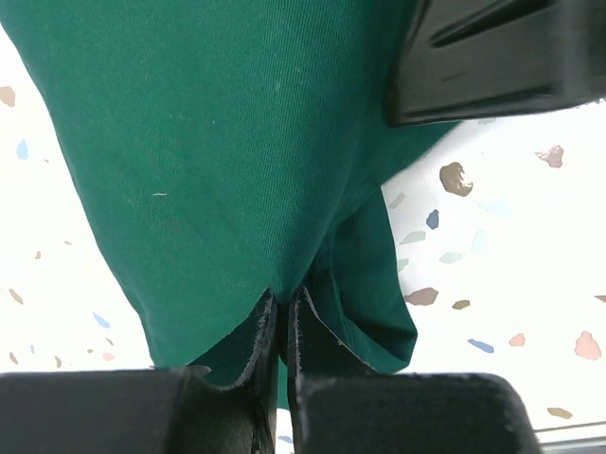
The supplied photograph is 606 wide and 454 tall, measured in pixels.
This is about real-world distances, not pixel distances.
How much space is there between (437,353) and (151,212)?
0.623ft

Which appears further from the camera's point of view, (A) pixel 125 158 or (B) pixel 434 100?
(A) pixel 125 158

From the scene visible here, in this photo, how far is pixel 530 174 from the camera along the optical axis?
0.571 feet

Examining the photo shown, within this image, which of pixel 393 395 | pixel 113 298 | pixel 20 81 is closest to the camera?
pixel 393 395

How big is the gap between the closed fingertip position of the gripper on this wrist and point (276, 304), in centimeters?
2.7

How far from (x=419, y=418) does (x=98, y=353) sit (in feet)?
1.30

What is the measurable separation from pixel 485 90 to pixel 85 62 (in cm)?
17.7

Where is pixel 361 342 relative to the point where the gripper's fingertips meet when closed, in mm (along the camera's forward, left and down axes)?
(36, -34, 32)

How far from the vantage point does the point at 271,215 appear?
14.2 cm

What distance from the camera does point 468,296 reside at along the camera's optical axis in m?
0.21

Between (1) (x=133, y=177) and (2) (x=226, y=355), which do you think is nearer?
(2) (x=226, y=355)

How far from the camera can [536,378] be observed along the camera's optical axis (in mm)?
217

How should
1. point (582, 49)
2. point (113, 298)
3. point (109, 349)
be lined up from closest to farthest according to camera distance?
point (582, 49) < point (113, 298) < point (109, 349)

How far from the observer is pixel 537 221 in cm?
18.2

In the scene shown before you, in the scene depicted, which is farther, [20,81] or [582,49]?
[20,81]

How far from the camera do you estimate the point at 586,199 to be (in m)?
0.17

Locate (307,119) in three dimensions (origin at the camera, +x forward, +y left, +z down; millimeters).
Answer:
(127, 1, -38)

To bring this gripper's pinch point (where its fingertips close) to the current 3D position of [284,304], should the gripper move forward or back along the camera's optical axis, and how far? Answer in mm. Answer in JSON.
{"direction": "back", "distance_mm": 25}

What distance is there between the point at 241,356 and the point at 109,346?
0.32m

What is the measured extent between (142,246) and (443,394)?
0.20 meters

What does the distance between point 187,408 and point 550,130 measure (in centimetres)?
18.8

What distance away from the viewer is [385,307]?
200mm

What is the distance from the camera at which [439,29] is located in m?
0.11

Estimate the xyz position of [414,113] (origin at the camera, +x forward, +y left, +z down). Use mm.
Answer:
(125, -36, -40)

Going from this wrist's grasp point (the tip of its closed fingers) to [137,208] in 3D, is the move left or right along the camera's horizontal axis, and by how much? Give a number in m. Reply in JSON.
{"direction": "left", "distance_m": 0.083}

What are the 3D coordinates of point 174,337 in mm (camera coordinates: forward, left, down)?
(233, 85, 68)

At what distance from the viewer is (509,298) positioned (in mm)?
202
